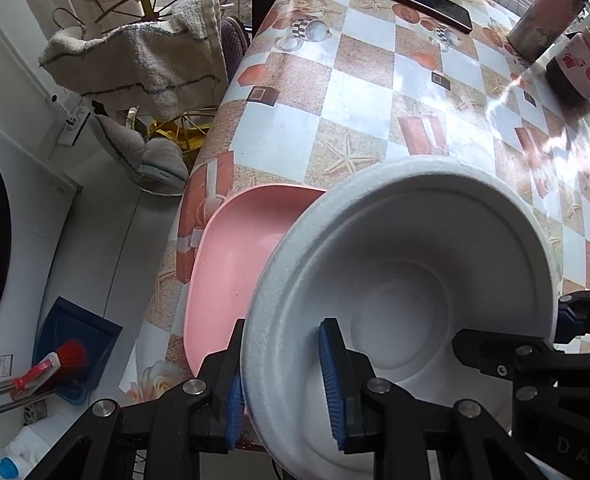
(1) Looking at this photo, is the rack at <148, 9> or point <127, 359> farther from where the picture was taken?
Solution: point <127, 359>
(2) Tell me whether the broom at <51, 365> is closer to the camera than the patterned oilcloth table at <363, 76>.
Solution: no
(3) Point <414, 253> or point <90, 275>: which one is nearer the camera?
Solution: point <414, 253>
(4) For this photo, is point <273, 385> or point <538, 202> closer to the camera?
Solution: point <273, 385>
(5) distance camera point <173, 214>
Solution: approx. 748 millimeters
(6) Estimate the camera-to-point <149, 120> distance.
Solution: approx. 684 millimeters
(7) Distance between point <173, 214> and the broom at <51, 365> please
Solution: approx. 484 millimeters
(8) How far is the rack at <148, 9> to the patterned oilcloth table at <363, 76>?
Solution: approx. 398 millimeters
